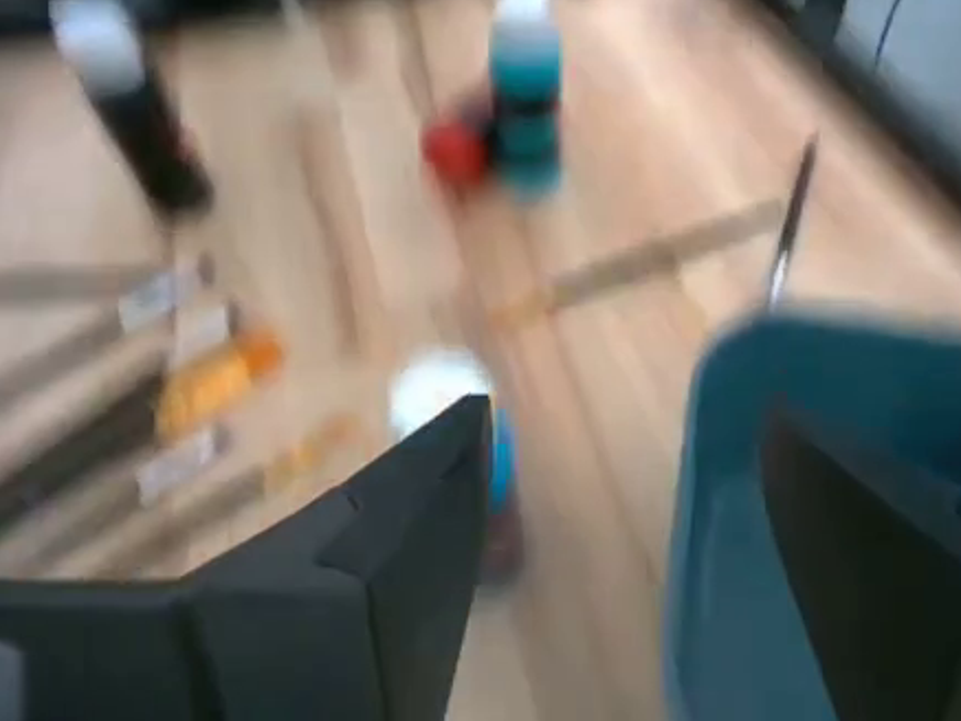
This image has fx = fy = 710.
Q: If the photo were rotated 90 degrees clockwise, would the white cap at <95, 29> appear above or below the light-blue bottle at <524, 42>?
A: Above.
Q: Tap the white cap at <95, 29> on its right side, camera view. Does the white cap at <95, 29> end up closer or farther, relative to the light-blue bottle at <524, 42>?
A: Farther.
